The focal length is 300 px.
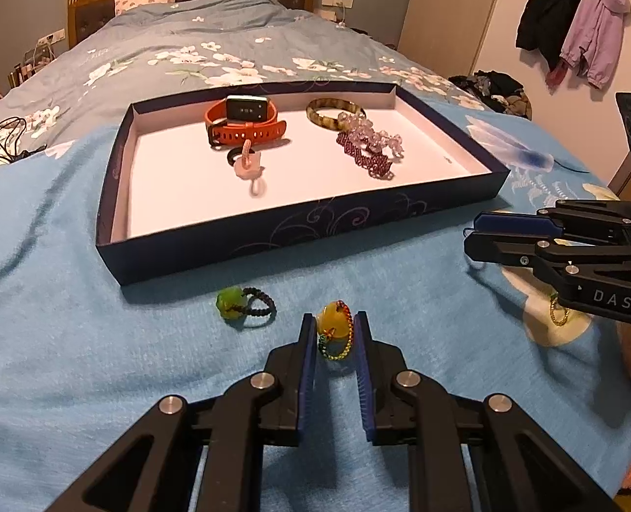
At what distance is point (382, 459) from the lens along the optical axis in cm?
10.3

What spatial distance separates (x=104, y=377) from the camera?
0.106m

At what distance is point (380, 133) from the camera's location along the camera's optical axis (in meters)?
0.252

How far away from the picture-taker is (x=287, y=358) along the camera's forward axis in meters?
0.095

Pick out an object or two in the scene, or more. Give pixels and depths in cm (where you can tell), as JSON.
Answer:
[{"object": "yellow ring", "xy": [336, 327]}, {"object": "box", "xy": [310, 228], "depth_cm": 16.6}]

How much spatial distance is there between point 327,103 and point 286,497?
333 millimetres

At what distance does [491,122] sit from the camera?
0.373 metres

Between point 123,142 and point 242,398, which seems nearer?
point 242,398

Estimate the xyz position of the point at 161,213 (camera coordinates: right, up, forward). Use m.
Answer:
(-0.099, 0.027, 0.176)

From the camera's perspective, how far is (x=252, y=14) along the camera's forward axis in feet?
3.996

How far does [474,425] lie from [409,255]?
125mm

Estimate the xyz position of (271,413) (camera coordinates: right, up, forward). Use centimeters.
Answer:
(-1.2, -4.2, 7.2)

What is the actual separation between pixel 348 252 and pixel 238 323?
0.246 ft

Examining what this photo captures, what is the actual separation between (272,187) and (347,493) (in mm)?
183

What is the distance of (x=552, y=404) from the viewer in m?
0.116

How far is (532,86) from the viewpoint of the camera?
1.176 m

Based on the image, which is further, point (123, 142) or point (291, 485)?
point (123, 142)

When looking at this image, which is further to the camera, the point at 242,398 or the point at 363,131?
the point at 363,131
